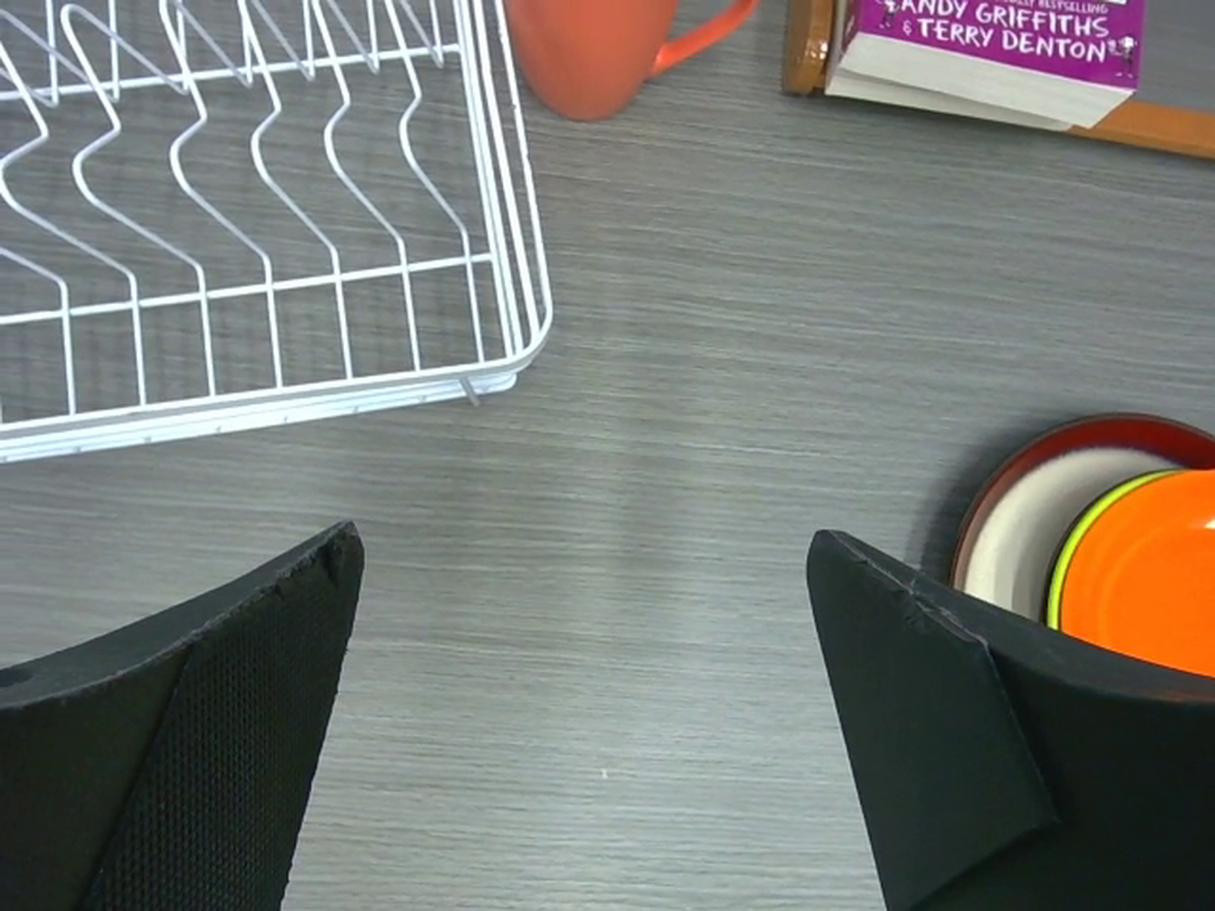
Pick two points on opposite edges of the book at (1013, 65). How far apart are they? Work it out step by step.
Physical size ≈ 13.5 cm
Endpoints: (828, 65), (1140, 65)
Size in the image = 1140 - 828 = 312 px
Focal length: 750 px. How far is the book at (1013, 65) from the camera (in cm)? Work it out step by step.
Distance = focal length * physical size / size in the image = 750 * 13.5 / 312 = 32.5 cm
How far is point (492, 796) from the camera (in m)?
0.329
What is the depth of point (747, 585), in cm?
35.3
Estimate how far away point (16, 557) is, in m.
0.328
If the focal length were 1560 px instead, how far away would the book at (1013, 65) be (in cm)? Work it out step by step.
Distance = focal length * physical size / size in the image = 1560 * 13.5 / 312 = 67.5 cm
